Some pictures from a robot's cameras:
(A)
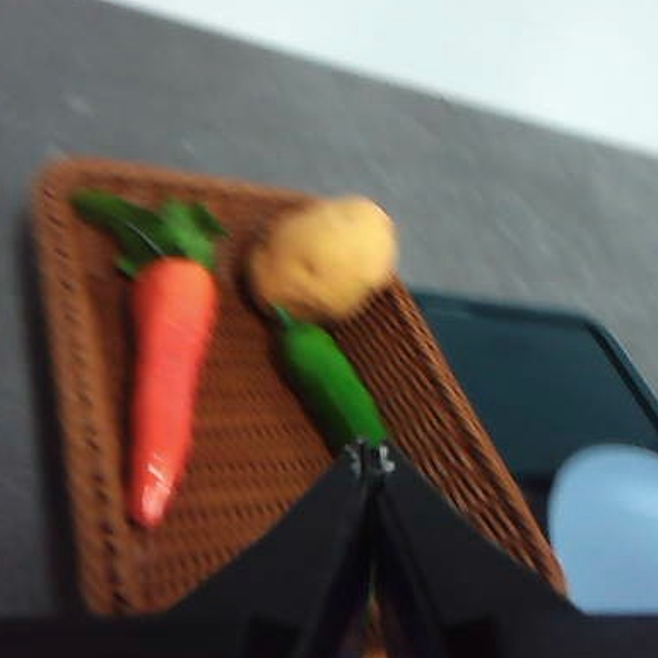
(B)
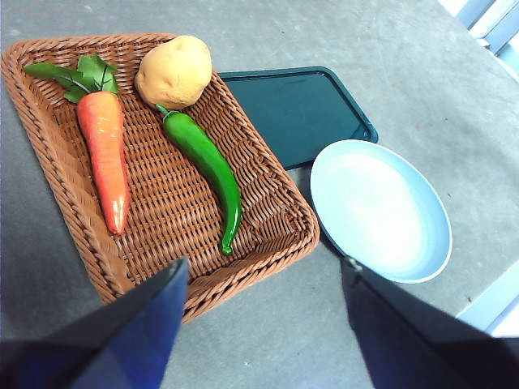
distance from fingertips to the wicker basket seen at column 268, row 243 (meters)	0.228
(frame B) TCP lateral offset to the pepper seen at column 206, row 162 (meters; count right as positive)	-0.060
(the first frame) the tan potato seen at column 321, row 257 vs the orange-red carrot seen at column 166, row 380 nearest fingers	orange-red carrot
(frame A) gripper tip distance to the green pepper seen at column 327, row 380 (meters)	0.260
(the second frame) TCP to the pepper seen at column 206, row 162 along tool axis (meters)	0.242
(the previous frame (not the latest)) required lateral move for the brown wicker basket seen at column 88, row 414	left
